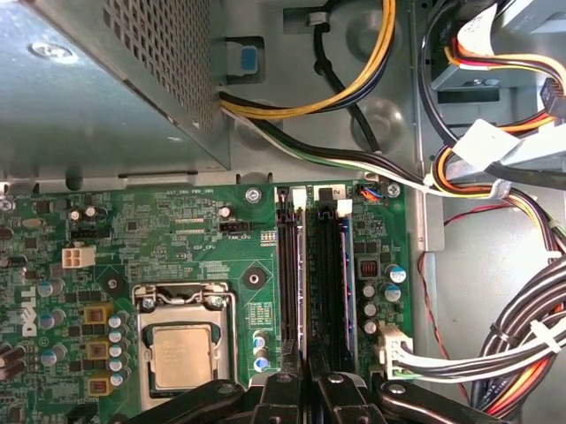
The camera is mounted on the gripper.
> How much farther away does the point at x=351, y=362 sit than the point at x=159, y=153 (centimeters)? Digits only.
2.5
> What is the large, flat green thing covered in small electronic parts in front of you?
It is a computer motherboard.
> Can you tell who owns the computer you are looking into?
No, I can't tell who owns it from the photo.
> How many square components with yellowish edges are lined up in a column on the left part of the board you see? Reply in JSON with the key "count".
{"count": 3}
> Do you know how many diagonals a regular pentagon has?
A regular pentagon has five diagonals.
